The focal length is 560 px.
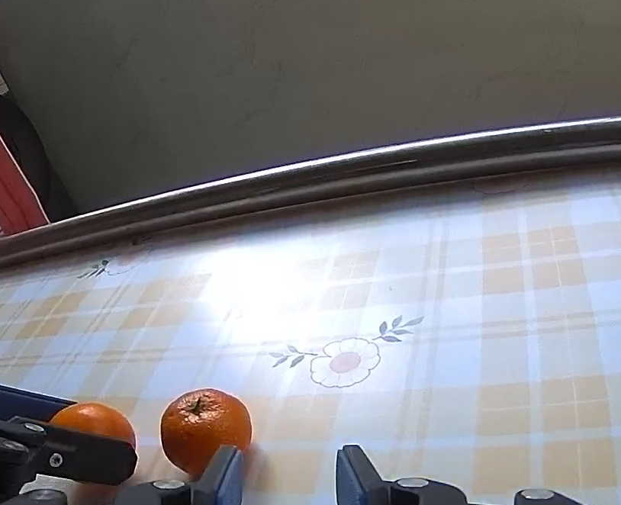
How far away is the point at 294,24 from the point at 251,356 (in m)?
1.181

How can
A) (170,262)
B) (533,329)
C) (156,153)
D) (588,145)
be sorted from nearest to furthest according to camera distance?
(533,329), (588,145), (170,262), (156,153)

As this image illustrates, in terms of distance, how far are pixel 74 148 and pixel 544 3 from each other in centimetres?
136.5

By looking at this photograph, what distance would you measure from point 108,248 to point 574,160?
1.133 feet

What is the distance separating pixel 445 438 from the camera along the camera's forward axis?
19.1 centimetres

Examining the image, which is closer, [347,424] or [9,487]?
[9,487]

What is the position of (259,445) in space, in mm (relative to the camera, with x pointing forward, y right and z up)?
(217, -20, -77)

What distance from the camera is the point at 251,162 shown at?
1.536m

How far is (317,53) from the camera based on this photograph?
131.7 cm

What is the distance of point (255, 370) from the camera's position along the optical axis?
25.7 cm

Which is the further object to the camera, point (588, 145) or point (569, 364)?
point (588, 145)

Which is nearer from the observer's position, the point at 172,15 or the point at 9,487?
the point at 9,487

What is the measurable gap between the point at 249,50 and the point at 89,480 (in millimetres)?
1309

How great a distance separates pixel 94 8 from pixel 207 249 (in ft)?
4.222

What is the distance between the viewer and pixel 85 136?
159.9cm

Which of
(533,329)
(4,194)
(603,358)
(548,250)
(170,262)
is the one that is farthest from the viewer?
(4,194)

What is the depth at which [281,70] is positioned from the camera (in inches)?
53.67

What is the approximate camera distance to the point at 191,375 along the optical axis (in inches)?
10.59

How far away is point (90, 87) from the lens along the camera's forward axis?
150.1cm

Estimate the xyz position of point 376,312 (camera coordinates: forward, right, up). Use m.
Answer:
(0.264, 0.031, -0.028)

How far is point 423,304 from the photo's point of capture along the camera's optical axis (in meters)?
0.257

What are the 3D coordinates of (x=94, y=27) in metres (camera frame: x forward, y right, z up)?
(1.391, -0.574, 0.626)

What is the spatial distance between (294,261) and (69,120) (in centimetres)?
149.9
